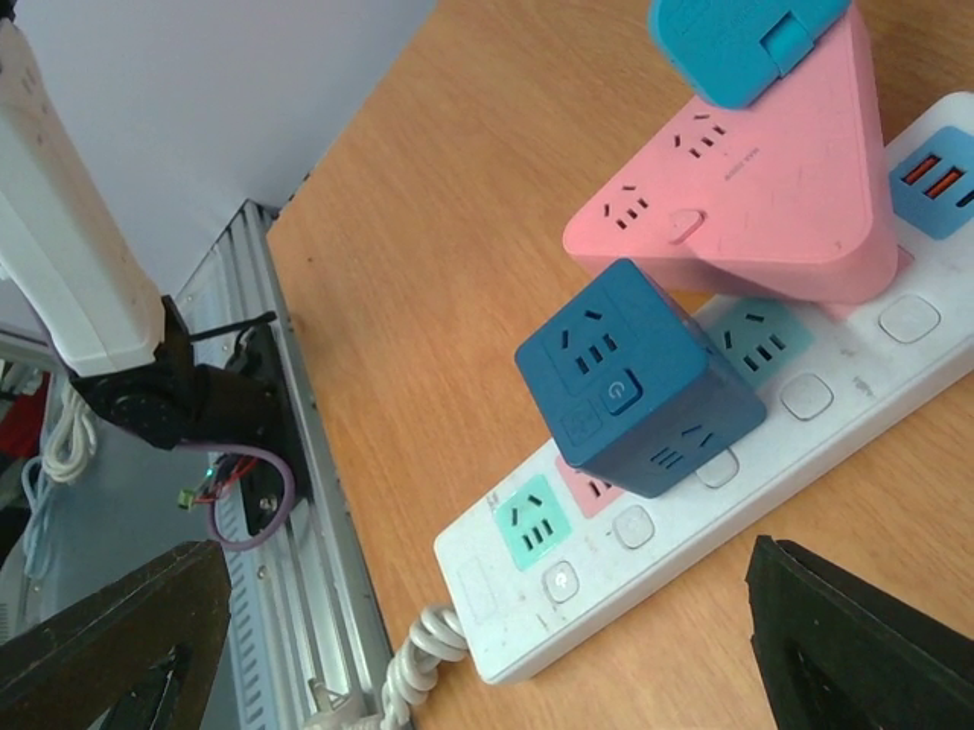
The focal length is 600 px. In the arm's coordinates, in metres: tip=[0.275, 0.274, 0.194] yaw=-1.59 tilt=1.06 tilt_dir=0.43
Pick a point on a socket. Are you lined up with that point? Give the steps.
Socket: pixel (716, 206)
Where the gripper would land, going straight down: (788, 619)
Error right in the image ≈ 0.019 m (as if seen from straight overhead; perspective puts the point's pixel left of the landing spot)
Error up in the image ≈ 0.145 m
Image right, in the arm's axes = (cos(yaw), sin(yaw)) = (cos(-1.59), sin(-1.59)) = (-0.019, -1.000)
Image up, in the arm's axes = (-sin(yaw), cos(yaw)) = (1.000, -0.019)
Move = error right * image right + error up * image up = 0.019 * (-0.019, -1.000) + 0.145 * (1.000, -0.019) = (0.145, -0.022) m
Target = tip + move = (0.275, 0.274) + (0.145, -0.022) = (0.420, 0.252) m
Length of the move = sqrt(0.145^2 + (-0.022)^2) = 0.147 m
Lined up (within 0.02 m)? 0.147 >= 0.02, so no
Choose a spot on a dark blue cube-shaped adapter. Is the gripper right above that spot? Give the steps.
Dark blue cube-shaped adapter: pixel (641, 402)
Where the gripper would land, going straight down: (788, 619)
Error right in the image ≈ -0.009 m
Error up in the image ≈ 0.062 m
Image right, in the arm's axes = (cos(yaw), sin(yaw)) = (cos(-1.59), sin(-1.59)) = (-0.019, -1.000)
Image up, in the arm's axes = (-sin(yaw), cos(yaw)) = (1.000, -0.019)
Move = error right * image right + error up * image up = -0.009 * (-0.019, -1.000) + 0.062 * (1.000, -0.019) = (0.062, 0.008) m
Target = tip + move = (0.275, 0.274) + (0.062, 0.008) = (0.337, 0.282) m
Length of the move = sqrt(0.062^2 + 0.008^2) = 0.063 m
Lined up (within 0.02 m)? 0.063 >= 0.02, so no
